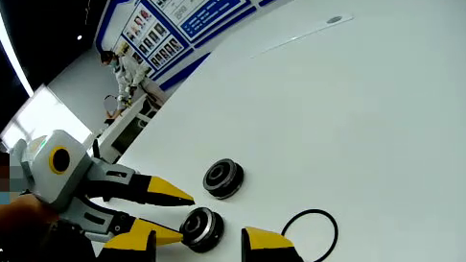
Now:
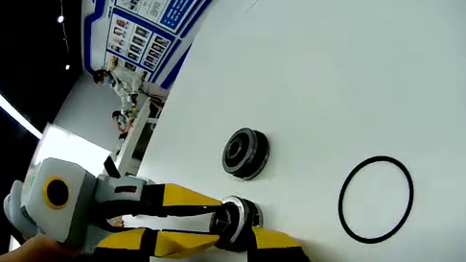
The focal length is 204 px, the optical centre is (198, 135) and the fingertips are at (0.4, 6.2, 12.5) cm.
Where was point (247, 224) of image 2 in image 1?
[211, 232]
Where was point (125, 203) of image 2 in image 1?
[112, 185]
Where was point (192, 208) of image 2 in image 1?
[170, 198]
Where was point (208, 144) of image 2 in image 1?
[190, 161]
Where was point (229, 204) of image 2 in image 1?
[201, 213]
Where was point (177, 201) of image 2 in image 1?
[159, 191]
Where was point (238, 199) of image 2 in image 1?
[209, 211]
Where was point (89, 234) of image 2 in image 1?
[73, 204]
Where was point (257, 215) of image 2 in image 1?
[222, 227]
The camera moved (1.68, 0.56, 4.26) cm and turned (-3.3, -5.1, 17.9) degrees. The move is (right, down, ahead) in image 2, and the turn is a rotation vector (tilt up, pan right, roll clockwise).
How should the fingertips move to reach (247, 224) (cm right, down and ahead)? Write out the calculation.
Match in image 1: (211, 232)
Lens distortion: too large to triangulate
Depth ≈ 12.4 cm
Right of the camera ≈ 3.3 cm
Down from the camera ≈ 6.0 cm
From the fingertips = (right, down, depth) - fingertips = (3.3, 6.0, 12.4) - (0.4, 6.2, 12.5) = (2.9, -0.2, -0.1) cm
Is that point where the fingertips would close? maybe
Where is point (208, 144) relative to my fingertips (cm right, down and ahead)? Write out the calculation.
Match in image 1: (190, 161)
Lens distortion: small
Corrected for the turn = (190, 161) rotated by (3.3, 5.1, -17.9) degrees = (214, 148)
Shift in x = 214 - 208 = 6 px, too small to triangulate
Depth ≈ 27.3 cm
Right of the camera = (x - centre x) × depth / focal length = (208 - 198) × 27.3 / 204 = 1.3 cm
Down from the camera = (y - centre y) × depth / focal length = (144 - 135) × 27.3 / 204 = 1.2 cm
From the fingertips = (right, down, depth) - fingertips = (1.3, 1.2, 27.3) - (0.4, 6.2, 12.5) = (0.9, -5.0, 14.8) cm
Is that point where the fingertips would close? no
